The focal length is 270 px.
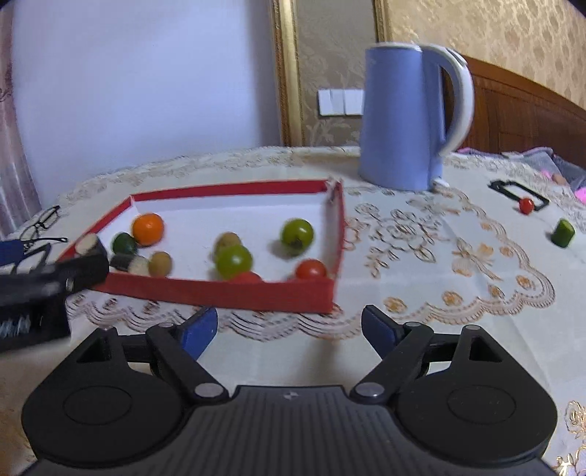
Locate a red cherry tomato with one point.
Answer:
[526, 205]

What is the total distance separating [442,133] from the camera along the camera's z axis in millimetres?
340

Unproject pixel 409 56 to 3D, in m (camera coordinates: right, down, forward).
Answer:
(0.165, -0.263, 0.290)

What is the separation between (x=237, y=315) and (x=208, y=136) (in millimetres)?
874

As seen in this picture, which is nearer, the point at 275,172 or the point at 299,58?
the point at 275,172

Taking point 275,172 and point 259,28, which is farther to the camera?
point 259,28

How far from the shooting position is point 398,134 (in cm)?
35.3

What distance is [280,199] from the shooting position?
0.349 m

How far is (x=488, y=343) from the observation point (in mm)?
68

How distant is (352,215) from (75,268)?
293mm

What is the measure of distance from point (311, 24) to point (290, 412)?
3.190ft

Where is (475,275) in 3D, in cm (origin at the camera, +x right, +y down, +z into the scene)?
(17.5, 2.9, 21.6)

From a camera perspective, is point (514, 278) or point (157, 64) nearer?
point (514, 278)

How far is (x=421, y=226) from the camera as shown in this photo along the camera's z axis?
292 millimetres

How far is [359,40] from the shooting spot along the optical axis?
2.319 ft

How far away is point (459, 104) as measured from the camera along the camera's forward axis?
0.278 meters

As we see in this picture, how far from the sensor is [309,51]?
72.0 cm

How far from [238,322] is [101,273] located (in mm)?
109
